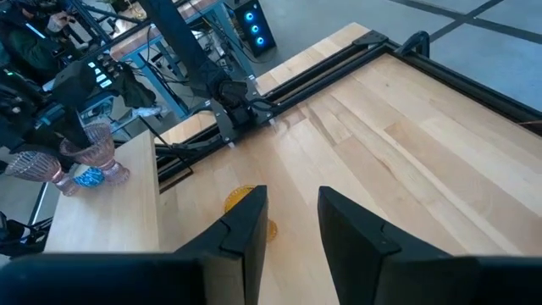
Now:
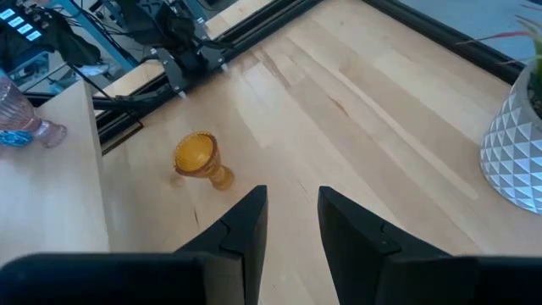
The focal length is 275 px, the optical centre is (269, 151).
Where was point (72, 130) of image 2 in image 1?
[136, 176]
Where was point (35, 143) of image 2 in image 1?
[104, 184]
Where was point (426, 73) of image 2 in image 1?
[477, 138]
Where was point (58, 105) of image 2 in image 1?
[127, 150]
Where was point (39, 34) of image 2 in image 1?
[110, 82]
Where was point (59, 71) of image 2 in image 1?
[120, 112]
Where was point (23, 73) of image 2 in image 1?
[91, 113]
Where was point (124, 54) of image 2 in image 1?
[177, 100]
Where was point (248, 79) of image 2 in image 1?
[294, 134]
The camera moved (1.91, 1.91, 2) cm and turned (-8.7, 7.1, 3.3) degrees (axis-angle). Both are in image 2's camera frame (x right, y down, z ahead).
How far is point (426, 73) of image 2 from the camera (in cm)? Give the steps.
In image 1: (477, 138)
Lens distortion: small
Without the rotation = (477, 138) rotated by (8.7, -7.1, -3.3) degrees = (429, 88)
Parallax in y = 88 - 73 = 15 px
Pixels from centre = 88 - 151 = -63 px
Depth = (focal length · move down - pixels from centre · move ahead) / parallax = (275 · 1.91 - (-63) · 2) / 15 = (525.25 - (-126)) / 15 = 651.25 / 15 = 43.4 cm
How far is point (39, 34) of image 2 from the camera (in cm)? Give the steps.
In image 1: (110, 82)
Lens distortion: small
Without the rotation = (110, 82) rotated by (8.7, -7.1, -3.3) degrees = (45, 39)
Parallax in x = 45 - 39 = 6 px, too small to triangulate
Estimated depth ≈ 154.0 cm
